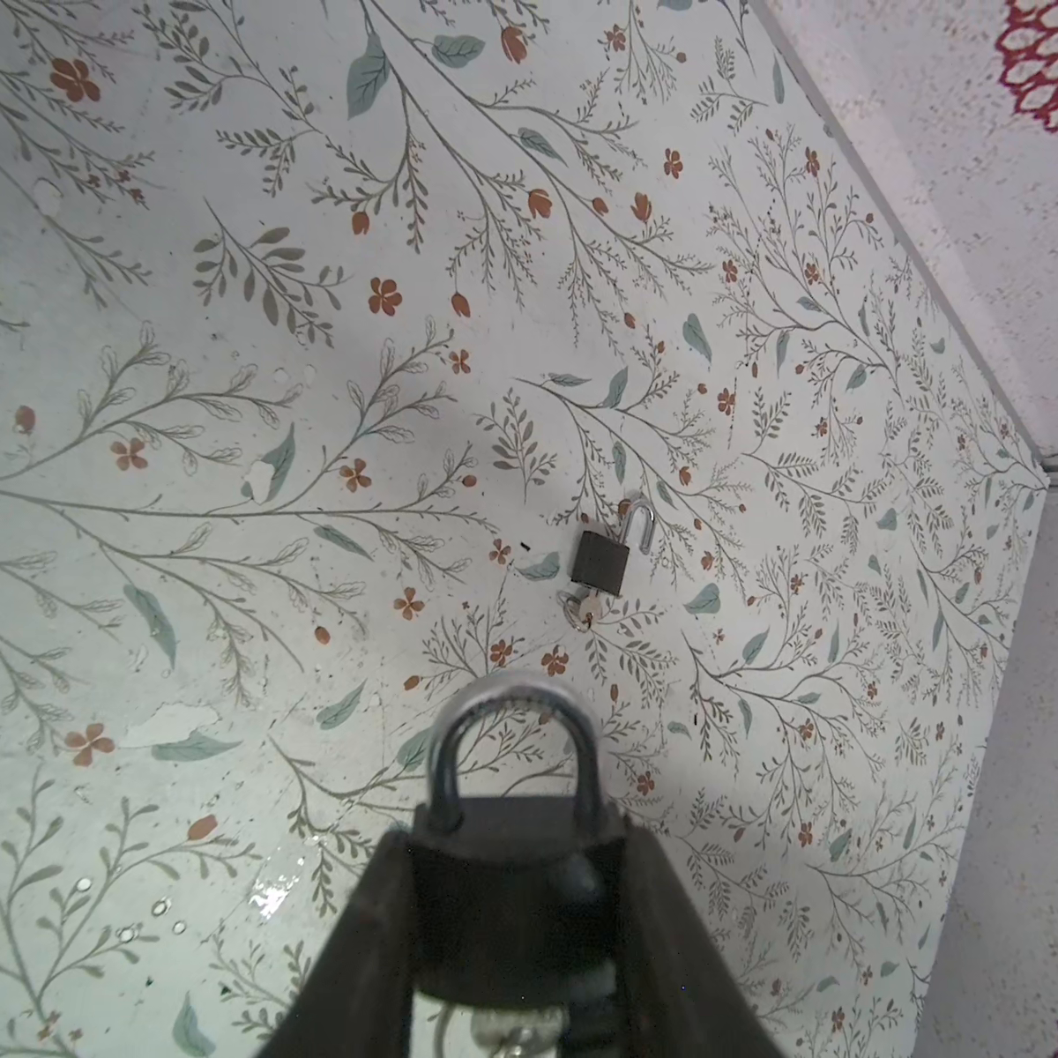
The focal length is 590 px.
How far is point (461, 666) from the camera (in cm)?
30.2
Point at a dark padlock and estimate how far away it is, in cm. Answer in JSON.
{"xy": [515, 861], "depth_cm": 8.2}
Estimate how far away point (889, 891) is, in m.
0.52
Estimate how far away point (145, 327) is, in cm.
23.0
